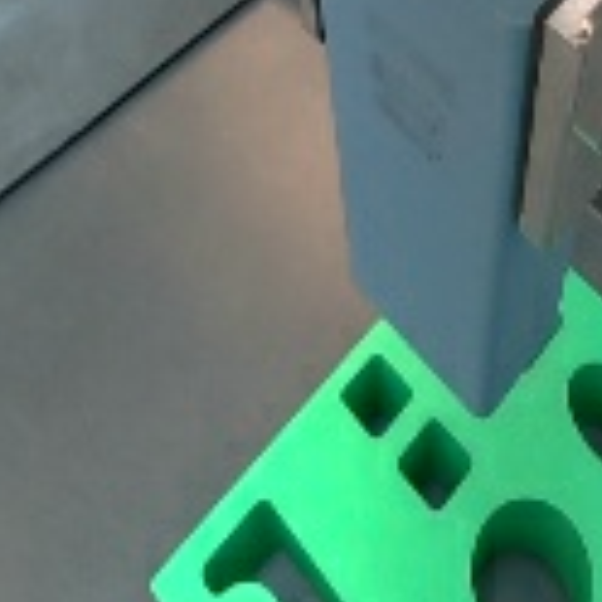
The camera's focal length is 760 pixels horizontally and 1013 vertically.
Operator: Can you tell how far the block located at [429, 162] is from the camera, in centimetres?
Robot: about 14.3cm
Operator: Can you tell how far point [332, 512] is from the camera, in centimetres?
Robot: about 34.7cm
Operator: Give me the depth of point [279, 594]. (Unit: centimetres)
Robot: about 38.1cm
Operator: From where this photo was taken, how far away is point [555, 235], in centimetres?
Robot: about 13.0cm
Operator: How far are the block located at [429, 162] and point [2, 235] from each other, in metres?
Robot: about 0.421m
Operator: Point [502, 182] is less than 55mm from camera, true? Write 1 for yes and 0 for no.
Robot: 0
